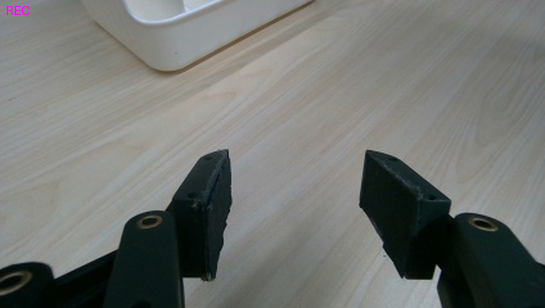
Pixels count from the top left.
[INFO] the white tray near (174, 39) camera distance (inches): 7.9
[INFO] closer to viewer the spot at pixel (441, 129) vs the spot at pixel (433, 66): spot at pixel (441, 129)
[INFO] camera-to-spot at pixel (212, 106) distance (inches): 8.5
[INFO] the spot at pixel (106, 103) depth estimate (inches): 8.3
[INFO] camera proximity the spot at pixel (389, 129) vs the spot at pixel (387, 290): spot at pixel (387, 290)
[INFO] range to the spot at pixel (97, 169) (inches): 7.0
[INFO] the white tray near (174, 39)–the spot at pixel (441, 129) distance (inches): 8.4
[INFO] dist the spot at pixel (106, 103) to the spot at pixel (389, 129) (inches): 8.5
